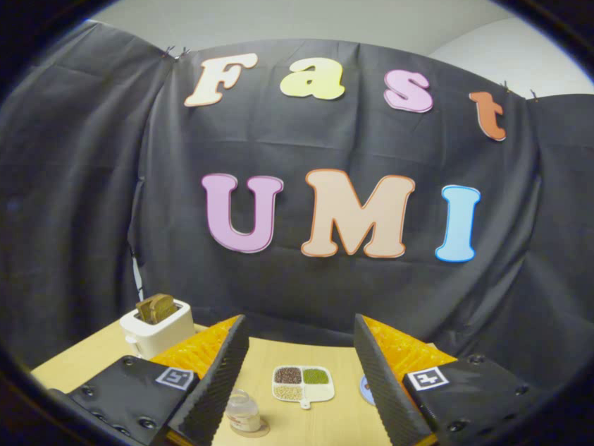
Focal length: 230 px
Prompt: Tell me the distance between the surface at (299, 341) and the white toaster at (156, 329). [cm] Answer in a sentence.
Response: The actual distance between the surface at (299, 341) and the white toaster at (156, 329) is close to 56.3 cm.

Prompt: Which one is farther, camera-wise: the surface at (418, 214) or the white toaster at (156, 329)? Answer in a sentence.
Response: Measured from the camera, the farther of the surface at (418, 214) and the white toaster at (156, 329) is the surface at (418, 214).

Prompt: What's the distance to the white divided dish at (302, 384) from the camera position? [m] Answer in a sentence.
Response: The white divided dish at (302, 384) is at a depth of 0.441 m.

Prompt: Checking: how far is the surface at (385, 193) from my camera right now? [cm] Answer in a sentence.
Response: Looking through the camera, the surface at (385, 193) is about 70.0 cm away.

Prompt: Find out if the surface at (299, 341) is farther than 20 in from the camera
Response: Yes.

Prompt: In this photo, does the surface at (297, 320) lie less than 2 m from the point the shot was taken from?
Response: Yes.

